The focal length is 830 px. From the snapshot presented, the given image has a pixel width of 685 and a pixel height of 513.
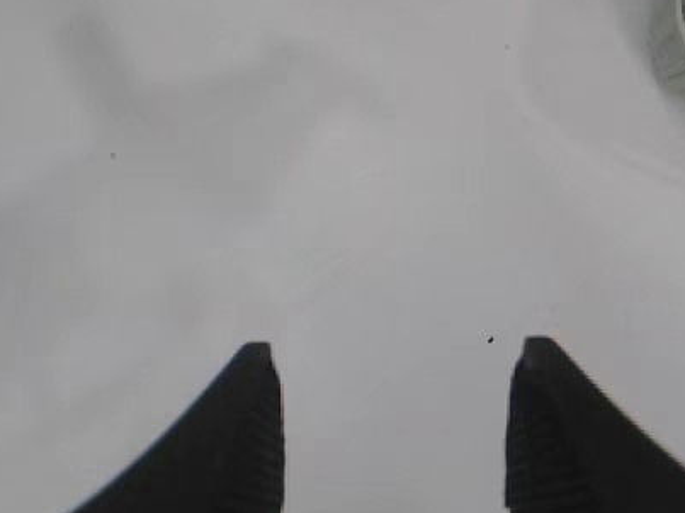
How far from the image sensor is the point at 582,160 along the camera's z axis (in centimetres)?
35.3

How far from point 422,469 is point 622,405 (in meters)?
0.091

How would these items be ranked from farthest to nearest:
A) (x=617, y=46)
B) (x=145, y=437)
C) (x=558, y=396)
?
1. (x=145, y=437)
2. (x=617, y=46)
3. (x=558, y=396)

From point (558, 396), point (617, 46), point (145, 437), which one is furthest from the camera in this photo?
point (145, 437)

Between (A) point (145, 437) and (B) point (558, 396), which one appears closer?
(B) point (558, 396)

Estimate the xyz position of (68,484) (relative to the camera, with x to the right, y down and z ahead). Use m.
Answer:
(-0.120, 0.100, 0.391)

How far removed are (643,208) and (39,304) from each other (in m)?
0.270

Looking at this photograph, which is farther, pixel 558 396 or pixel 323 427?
pixel 323 427

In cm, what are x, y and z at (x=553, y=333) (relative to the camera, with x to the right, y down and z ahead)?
(9.1, 3.3, 35.9)

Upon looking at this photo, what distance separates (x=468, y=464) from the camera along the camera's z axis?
36.7cm

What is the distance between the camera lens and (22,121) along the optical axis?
38.6cm

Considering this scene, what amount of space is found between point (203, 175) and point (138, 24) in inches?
2.93

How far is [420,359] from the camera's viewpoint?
0.368 m

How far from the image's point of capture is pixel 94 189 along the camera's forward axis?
1.257 ft

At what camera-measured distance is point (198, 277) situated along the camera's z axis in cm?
37.9

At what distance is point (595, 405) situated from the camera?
96 mm

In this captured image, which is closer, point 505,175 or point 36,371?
point 505,175

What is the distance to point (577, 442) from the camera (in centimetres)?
8.8

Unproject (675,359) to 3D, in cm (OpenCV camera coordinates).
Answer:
(14.2, 4.4, 35.3)

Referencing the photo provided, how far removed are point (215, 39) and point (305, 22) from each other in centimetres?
4.1

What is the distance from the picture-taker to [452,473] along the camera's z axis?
1.208 ft

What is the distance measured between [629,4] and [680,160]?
0.071m

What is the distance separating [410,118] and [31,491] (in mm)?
236
